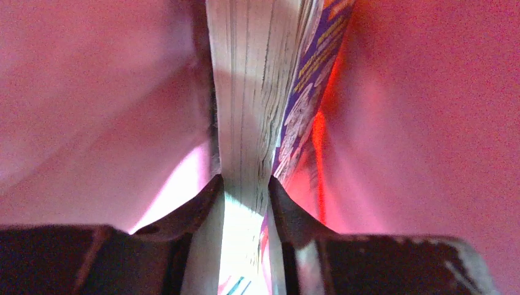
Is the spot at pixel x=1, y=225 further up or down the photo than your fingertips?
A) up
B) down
B)
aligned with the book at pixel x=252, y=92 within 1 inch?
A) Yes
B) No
B)
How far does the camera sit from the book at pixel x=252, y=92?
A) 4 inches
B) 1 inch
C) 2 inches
A)
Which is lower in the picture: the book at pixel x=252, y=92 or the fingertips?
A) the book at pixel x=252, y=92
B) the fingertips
B)
